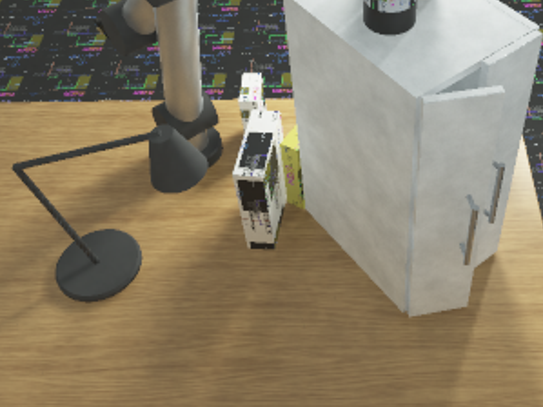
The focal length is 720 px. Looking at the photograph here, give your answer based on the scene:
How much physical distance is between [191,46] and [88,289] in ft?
1.604

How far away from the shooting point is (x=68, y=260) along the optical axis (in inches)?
57.09

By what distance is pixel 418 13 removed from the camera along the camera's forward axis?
1.001 metres

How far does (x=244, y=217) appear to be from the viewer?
1362 millimetres

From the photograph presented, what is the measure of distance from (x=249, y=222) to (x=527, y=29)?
0.640 meters

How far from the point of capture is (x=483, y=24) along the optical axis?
0.972m

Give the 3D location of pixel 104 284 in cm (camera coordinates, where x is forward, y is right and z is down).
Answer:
(140.7, -30.4, 14.2)

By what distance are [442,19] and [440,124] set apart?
17.7cm

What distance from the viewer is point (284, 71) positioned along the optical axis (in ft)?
9.161

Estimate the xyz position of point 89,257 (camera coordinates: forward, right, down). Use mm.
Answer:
(1420, -334, 93)

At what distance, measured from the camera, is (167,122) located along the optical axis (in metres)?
1.469

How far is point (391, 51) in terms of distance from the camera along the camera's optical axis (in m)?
0.954

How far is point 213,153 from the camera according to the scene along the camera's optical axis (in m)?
1.565
